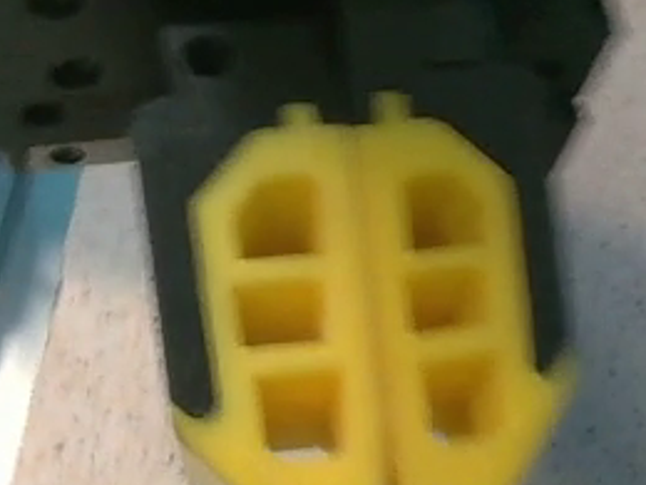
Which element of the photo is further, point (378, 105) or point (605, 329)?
point (605, 329)

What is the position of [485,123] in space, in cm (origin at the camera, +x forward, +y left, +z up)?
(12.5, -2.1, 1.5)

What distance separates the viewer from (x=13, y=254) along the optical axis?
1.332ft

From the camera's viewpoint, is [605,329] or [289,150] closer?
[289,150]

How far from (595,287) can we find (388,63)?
1.005ft

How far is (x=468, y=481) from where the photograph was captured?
0.116m

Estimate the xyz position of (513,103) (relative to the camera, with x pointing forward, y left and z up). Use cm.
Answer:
(12.6, -2.5, 1.8)

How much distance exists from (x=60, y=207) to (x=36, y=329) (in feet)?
0.206

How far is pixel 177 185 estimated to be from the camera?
0.119 m

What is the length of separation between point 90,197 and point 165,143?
0.994 feet

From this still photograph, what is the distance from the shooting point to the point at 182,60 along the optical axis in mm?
129

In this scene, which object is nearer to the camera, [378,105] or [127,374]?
[378,105]

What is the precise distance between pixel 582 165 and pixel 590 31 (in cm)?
30.9

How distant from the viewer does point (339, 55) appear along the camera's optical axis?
0.426 feet

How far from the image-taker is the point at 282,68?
0.423ft

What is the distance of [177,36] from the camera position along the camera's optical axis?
13.0 cm

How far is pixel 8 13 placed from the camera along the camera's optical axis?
0.128 m

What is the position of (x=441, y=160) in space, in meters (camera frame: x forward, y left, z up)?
(0.122, -0.015, 0.010)

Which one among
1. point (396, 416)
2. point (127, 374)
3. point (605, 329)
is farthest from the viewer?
point (605, 329)

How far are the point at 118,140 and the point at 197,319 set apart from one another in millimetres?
48

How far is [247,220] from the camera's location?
0.397 ft

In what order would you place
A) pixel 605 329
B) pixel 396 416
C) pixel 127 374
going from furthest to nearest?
1. pixel 605 329
2. pixel 127 374
3. pixel 396 416
